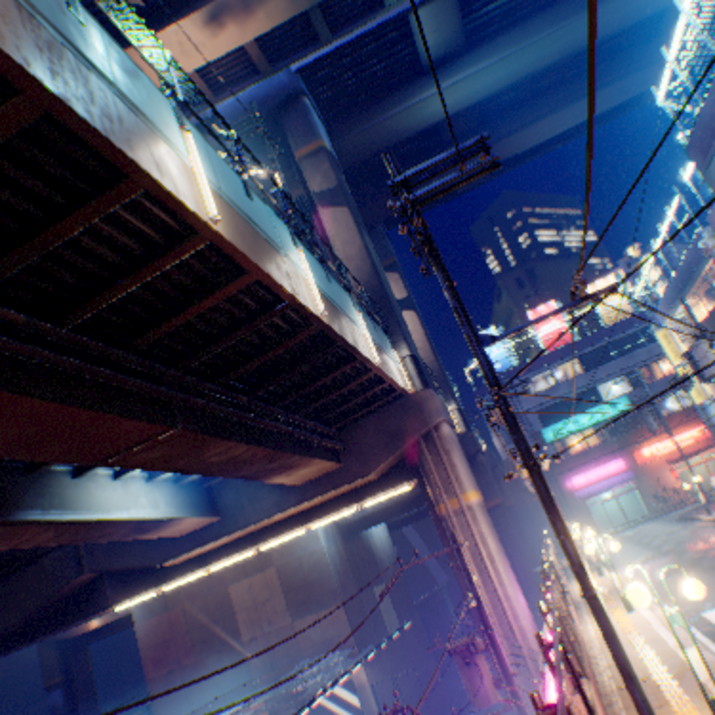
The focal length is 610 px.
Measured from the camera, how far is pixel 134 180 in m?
8.15

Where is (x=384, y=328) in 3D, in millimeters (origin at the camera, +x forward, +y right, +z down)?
(24939, 1115, -1178)

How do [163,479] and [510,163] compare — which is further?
[510,163]

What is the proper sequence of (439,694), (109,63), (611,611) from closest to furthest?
(109,63), (611,611), (439,694)

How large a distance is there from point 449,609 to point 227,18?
200 ft

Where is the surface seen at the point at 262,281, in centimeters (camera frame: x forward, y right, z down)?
(1176, -182, -147)

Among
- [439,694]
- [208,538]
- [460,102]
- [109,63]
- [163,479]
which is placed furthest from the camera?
[439,694]

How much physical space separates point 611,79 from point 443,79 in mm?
11723

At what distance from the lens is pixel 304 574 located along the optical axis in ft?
110

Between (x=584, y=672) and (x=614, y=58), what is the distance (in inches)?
1459

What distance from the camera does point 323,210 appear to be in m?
27.0

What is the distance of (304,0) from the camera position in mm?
22362

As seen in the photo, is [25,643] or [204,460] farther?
[25,643]

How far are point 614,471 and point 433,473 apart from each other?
112 feet

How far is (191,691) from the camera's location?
111ft

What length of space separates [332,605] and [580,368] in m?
32.4

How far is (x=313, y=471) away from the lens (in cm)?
2312

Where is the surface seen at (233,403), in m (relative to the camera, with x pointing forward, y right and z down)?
(16.42, -3.30, 1.22)

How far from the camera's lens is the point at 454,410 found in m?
37.3

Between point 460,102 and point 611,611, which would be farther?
point 460,102

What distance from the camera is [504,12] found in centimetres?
2998

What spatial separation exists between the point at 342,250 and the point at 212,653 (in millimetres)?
23322

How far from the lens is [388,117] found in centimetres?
3162
